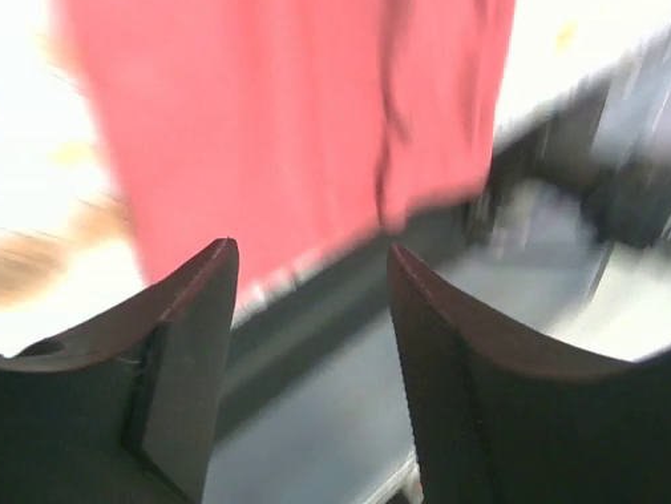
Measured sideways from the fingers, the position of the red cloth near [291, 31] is 0.9 cm left.
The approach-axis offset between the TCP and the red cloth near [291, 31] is 13.0 cm.
